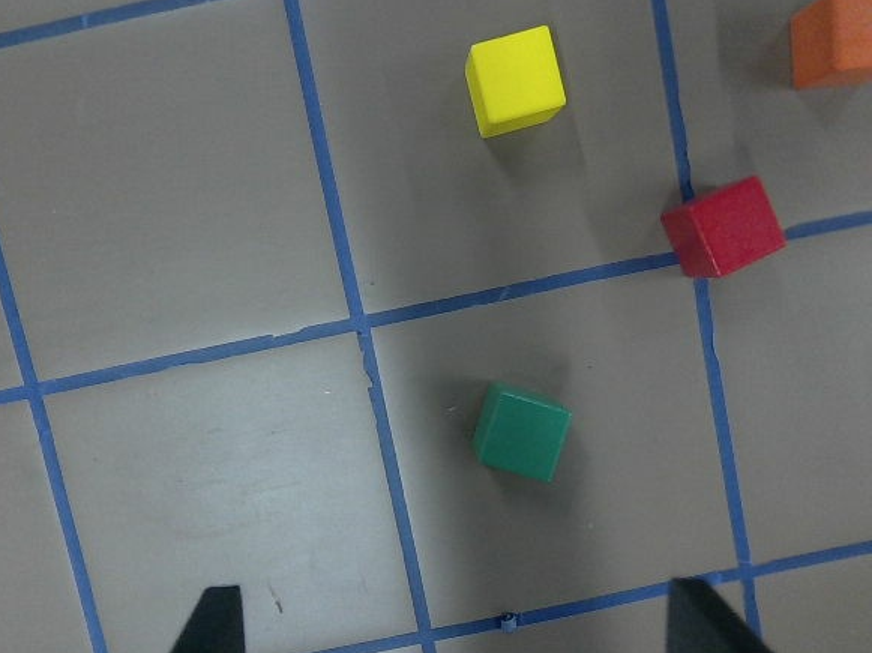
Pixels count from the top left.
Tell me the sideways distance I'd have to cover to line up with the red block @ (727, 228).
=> 19.7 cm to the right
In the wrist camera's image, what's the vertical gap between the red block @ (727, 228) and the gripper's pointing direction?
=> 10.3 cm up
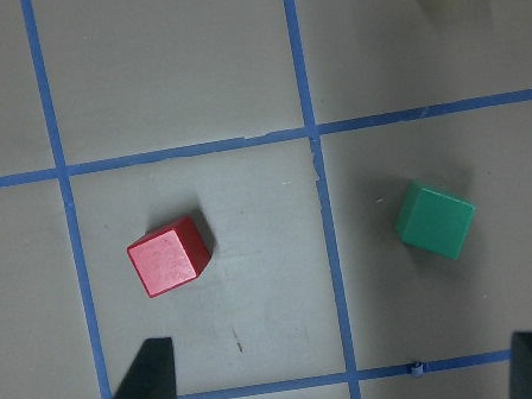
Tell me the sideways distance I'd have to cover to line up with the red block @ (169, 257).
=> 12.1 cm to the left
